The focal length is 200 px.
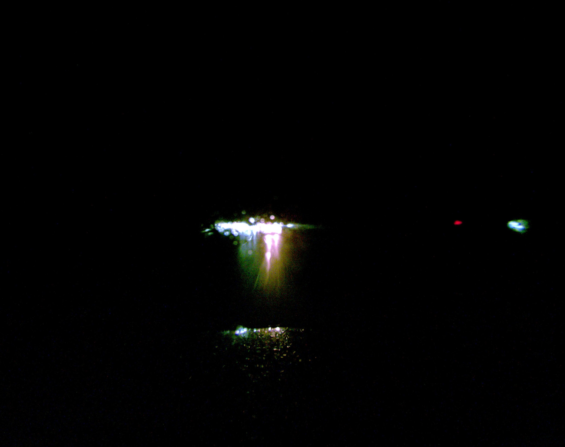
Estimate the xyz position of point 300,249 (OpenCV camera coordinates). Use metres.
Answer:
(1.01, 1.44, 12.08)

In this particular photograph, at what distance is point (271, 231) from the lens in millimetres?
31200

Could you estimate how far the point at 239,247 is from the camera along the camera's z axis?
1501 centimetres

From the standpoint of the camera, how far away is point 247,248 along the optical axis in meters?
14.1

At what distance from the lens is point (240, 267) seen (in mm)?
8040

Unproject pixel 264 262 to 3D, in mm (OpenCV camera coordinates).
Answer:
(-847, 1631, 8864)

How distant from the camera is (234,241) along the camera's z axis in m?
20.4

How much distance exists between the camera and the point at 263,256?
407 inches

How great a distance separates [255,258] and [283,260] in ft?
5.24

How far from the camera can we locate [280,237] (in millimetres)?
22695

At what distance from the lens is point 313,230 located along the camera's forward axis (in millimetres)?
33378

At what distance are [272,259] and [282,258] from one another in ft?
1.87

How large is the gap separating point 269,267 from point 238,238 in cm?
1699

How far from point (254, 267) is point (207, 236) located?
15514mm

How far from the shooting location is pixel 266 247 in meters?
14.0

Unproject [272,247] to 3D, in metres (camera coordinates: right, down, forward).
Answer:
(-0.77, 1.55, 13.91)

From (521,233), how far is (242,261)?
23778 mm
